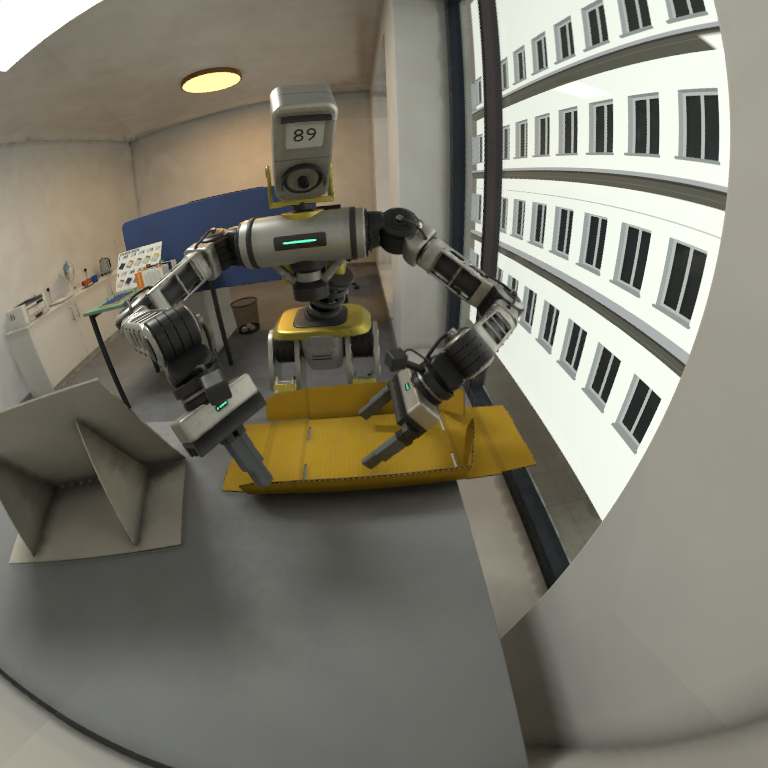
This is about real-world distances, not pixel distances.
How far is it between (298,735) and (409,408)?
0.437 metres

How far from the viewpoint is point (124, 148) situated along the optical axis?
125.19 inches

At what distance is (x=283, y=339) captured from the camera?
933 mm

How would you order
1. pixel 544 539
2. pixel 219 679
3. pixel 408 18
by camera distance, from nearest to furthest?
pixel 219 679, pixel 544 539, pixel 408 18

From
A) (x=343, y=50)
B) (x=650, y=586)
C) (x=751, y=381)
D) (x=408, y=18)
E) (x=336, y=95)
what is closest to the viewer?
(x=751, y=381)

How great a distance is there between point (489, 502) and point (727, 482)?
1.120m

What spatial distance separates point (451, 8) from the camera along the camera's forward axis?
38.33 inches

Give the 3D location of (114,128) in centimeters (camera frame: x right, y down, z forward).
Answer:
(-347.8, -329.7, 246.0)

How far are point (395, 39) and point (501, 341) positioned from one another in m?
1.887

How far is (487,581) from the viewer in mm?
906

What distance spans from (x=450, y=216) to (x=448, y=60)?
3.122 feet

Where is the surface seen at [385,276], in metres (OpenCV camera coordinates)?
(0.017, -1.232, 3.749)

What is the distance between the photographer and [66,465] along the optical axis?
396mm

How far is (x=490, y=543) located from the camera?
1.024 m

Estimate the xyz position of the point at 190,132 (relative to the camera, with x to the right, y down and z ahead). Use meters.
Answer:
(-2.847, -3.700, 3.431)

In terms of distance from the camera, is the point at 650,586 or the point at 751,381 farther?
the point at 650,586

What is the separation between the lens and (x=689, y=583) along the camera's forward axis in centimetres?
14.7

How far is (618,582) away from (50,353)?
3.932 m

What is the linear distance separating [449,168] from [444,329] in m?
1.007

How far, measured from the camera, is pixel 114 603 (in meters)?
0.293

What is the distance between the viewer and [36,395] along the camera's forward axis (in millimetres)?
2160

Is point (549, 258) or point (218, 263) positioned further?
point (549, 258)

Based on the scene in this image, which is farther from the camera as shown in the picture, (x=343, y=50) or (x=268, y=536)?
(x=343, y=50)
